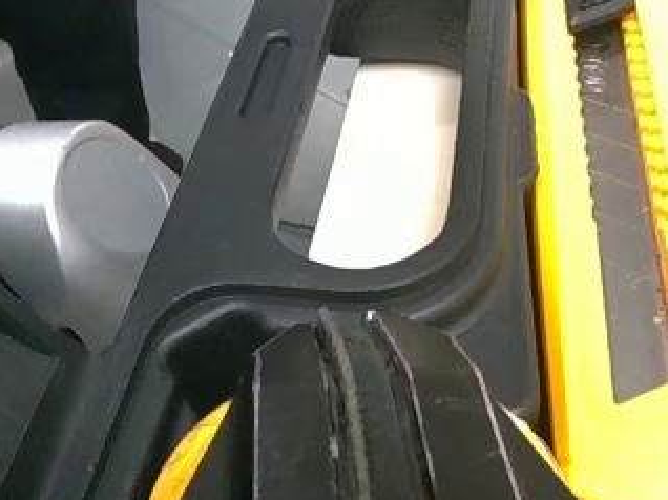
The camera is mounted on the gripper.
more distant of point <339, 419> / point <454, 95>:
Point <454, 95>.
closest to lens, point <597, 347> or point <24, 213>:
Point <597, 347>.
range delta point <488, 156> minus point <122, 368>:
3 centimeters.
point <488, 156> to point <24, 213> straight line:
21 centimeters.
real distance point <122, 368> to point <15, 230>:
21 centimeters.
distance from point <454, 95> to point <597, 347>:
8 centimeters.
